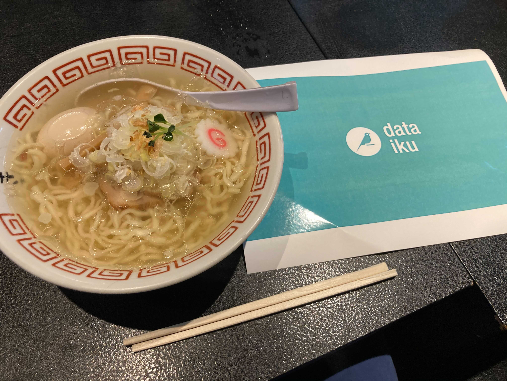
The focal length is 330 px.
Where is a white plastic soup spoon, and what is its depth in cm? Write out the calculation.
Pixel: (229, 98)
Edges: (84, 89), (296, 101)
Size in the image = sqrt((296 - 84)^2 + (101 - 89)^2) = 212 px
Real size ≈ 16.1 cm
Distance = focal length * real size / size in the image = 330 * 16.1 / 212 = 25.1 cm
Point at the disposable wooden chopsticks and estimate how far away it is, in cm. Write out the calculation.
Pixel: (261, 303)
Edges: (123, 343), (387, 266)
Size in the image = sqrt((387 - 123)^2 + (343 - 266)^2) = 275 px
Real size ≈ 20.7 cm
Distance = focal length * real size / size in the image = 330 * 20.7 / 275 = 24.8 cm
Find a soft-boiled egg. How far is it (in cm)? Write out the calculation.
Pixel: (67, 131)
Edges: (43, 148), (96, 111)
Size in the image = sqrt((96 - 43)^2 + (148 - 111)^2) = 65 px
Real size ≈ 5.3 cm
Distance = focal length * real size / size in the image = 330 * 5.3 / 65 = 26.9 cm
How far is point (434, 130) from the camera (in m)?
0.32
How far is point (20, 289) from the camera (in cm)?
25.1
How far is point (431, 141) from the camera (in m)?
0.32
